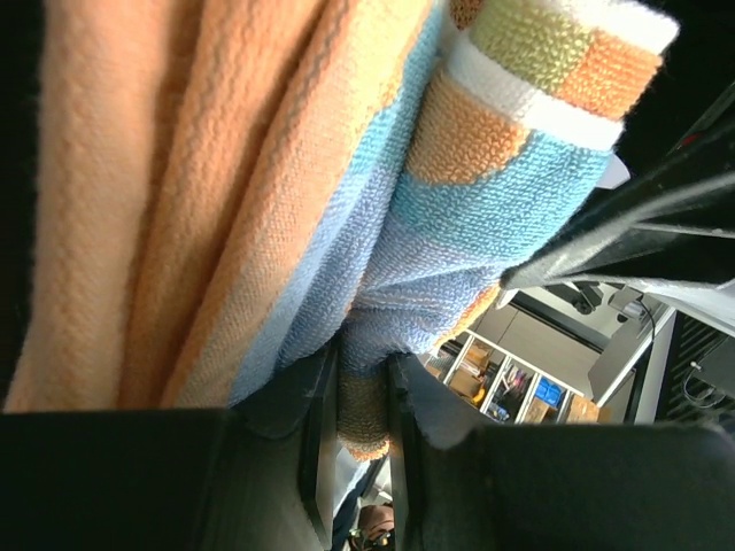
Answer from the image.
Can you tell how far the spot at (287,110) is from the camera? [centimetres]
Around 6.3 centimetres.

Depth reading at the spot at (432,286)? [centimetres]
Around 10.7 centimetres.

which is deeper the spot at (517,149) or the spot at (618,233)
The spot at (618,233).

Measure how far the spot at (567,157) and the spot at (287,110) are from each other. [centimetres]
Around 4.9 centimetres.

How far is the spot at (474,85) from me, looking through this camera? [centimetres]
Around 7.5 centimetres.

